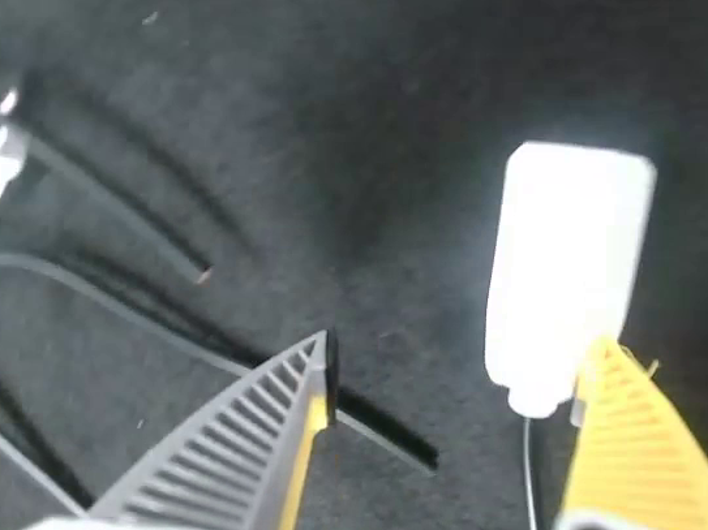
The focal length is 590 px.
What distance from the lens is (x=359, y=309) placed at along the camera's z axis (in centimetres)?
15.1

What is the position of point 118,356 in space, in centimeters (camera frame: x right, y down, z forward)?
(-6.4, 2.5, 16.3)

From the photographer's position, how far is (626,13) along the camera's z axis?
128 mm

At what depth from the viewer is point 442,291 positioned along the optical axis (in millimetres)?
148

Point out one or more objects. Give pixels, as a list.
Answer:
- black cord [382, 439]

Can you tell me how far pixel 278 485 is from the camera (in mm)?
92

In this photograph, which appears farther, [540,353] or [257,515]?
[540,353]

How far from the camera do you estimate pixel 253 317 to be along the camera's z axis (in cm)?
15.5

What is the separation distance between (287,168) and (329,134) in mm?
13

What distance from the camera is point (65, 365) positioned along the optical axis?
6.53 inches

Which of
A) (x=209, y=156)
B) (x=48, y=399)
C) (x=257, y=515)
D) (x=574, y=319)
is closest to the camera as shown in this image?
(x=257, y=515)

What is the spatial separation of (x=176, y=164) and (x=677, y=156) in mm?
118

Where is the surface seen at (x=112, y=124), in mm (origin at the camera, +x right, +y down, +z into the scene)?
(-59, -35, 147)

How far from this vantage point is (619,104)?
0.435 feet

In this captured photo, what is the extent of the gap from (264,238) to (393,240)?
1.28 inches

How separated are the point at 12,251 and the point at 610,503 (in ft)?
0.50

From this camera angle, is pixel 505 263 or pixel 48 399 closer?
pixel 505 263

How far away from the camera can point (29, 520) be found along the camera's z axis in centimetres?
18.1
